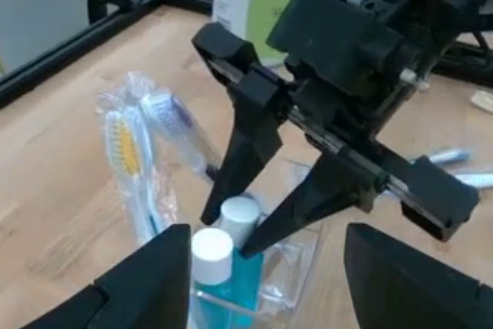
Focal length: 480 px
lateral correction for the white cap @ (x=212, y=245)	Left
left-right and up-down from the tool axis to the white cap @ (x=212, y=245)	Left: 0.015 m, down: 0.072 m
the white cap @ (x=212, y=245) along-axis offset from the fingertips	0.120 m
